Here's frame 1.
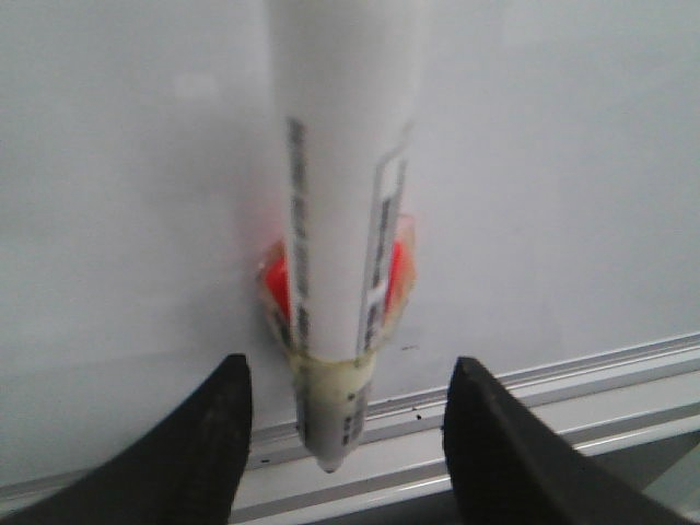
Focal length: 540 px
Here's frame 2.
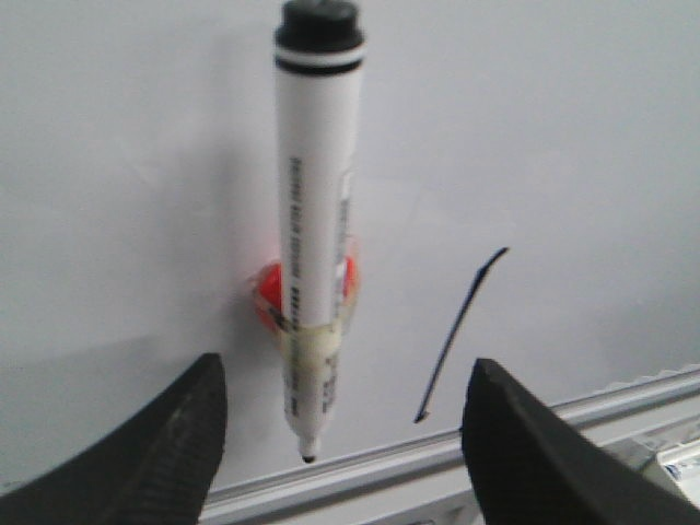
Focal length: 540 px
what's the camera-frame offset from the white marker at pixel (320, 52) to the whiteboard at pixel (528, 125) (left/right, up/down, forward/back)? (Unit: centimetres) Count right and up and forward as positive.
5.5, -0.2, 5.5

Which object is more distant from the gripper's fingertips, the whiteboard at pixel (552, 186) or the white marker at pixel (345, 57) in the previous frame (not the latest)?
white marker

